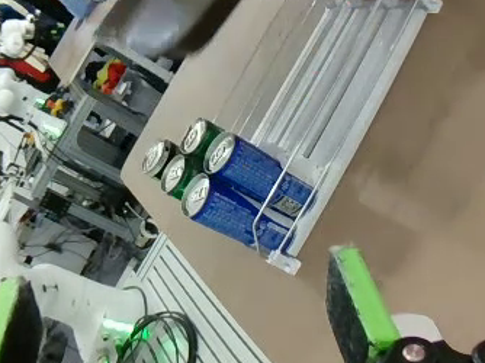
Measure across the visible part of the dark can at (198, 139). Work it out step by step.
Physical size ≈ 4.3 cm
Edges: (189, 153), (210, 123)
Size in pixels = √((210 − 189)² + (153 − 123)²) = 37 px
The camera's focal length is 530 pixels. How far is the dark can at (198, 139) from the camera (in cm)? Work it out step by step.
Distance = focal length × physical size ÷ size in pixels = 530 × 4.3 ÷ 37 = 61.6 cm
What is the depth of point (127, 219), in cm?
294.8
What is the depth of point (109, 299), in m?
1.080
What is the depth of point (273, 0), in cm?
100.4
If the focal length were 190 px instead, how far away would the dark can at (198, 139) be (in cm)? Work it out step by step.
Distance = focal length × physical size ÷ size in pixels = 190 × 4.3 ÷ 37 = 22.1 cm
